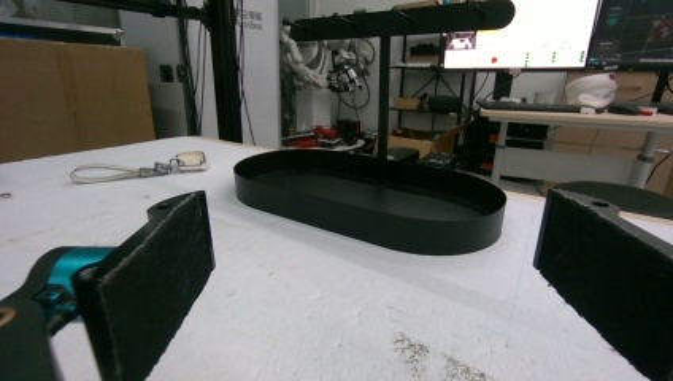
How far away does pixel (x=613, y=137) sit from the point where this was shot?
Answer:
Roughly 82.8in
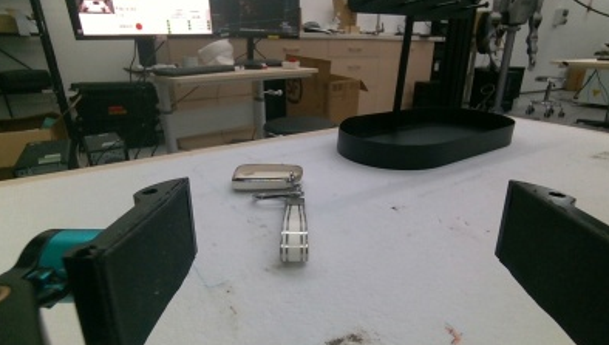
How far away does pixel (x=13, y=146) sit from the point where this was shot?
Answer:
Roughly 72.5in
